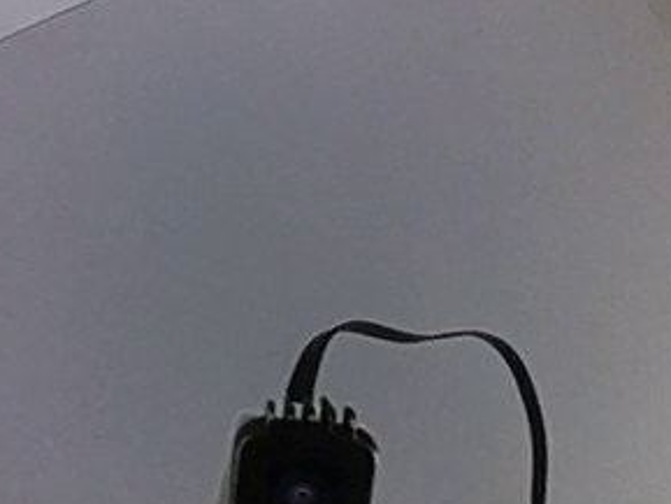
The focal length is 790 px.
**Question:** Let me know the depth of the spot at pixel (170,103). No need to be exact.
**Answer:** ~0.75 meters

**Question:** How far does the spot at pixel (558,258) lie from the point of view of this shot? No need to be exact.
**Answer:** ~0.78 meters

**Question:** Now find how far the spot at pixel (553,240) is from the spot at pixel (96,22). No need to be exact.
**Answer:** ~0.51 meters

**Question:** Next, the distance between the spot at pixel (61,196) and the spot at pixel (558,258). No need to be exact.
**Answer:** ~0.49 meters

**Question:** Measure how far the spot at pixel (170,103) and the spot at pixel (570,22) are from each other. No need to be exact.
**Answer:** ~0.43 meters

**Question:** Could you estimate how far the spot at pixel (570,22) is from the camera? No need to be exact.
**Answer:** ~0.81 meters

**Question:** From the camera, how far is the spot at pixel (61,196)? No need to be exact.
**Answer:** ~0.72 meters

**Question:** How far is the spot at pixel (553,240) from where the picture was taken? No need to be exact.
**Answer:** ~0.78 meters

